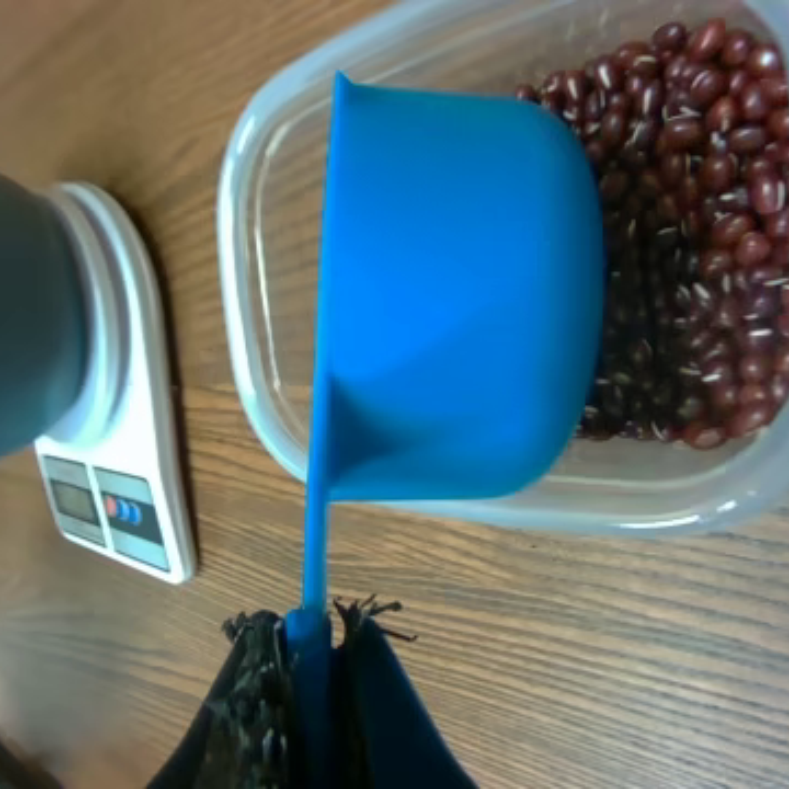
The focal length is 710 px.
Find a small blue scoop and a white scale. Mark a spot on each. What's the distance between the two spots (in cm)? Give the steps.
Small blue scoop: pixel (463, 220), depth ≈ 11.5 cm
White scale: pixel (108, 450), depth ≈ 39.9 cm
Offset in the image plane ≈ 16.0 cm
Depth offset = 39.9 - 11.5 = 28.4 cm
Distance = √(offset in the image plane² + depth offset²) = √(16.0² + 28.4²) = 32.6 cm
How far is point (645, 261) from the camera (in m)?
0.16
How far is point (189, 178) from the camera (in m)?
0.35
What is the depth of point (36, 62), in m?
0.45
